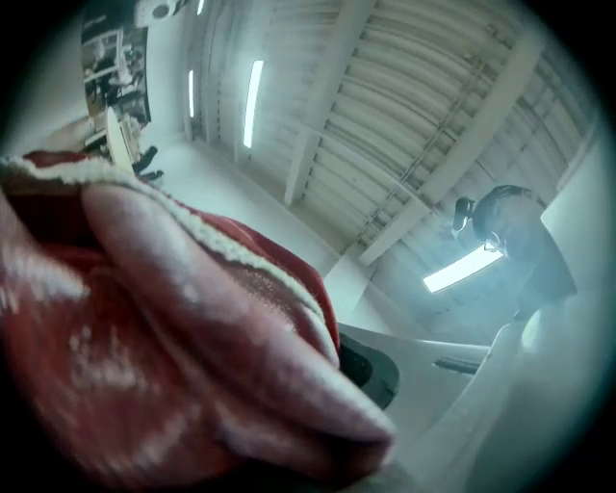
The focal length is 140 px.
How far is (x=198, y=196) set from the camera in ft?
6.713

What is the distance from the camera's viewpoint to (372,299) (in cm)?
211.9

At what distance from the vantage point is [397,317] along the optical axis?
6.787 feet

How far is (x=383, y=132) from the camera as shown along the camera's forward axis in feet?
4.176

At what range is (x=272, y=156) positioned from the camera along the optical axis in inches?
99.67

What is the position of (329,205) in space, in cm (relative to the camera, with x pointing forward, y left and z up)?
(229.5, -34.8, 66.0)

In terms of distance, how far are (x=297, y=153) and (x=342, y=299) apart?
6.896 feet

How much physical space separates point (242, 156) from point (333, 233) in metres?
2.731

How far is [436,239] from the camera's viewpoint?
139.8 centimetres

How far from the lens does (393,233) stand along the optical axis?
1457mm

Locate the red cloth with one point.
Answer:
[144, 366]

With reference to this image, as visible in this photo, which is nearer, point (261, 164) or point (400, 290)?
point (400, 290)

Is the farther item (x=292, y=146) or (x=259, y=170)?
(x=259, y=170)

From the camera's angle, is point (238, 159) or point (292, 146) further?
point (238, 159)

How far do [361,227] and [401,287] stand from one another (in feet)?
3.764

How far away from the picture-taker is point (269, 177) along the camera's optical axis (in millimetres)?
2823

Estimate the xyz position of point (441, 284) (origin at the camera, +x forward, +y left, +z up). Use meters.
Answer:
(1.045, -1.234, -0.357)

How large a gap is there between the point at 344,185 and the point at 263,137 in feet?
6.472
